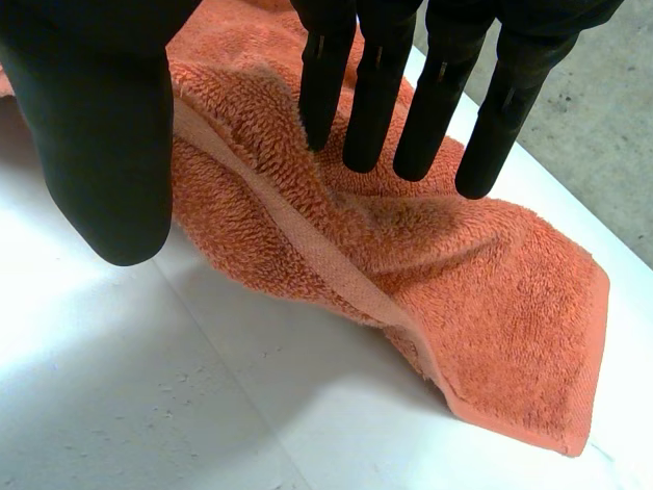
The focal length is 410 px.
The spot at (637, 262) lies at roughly 19.9 inches from the camera.
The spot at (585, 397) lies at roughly 8.0 inches from the camera.
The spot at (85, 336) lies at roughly 5.4 inches from the camera.
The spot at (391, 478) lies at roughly 6.3 inches from the camera.
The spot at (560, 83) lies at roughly 20.5 inches from the camera.
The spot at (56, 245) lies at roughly 5.8 inches from the camera.
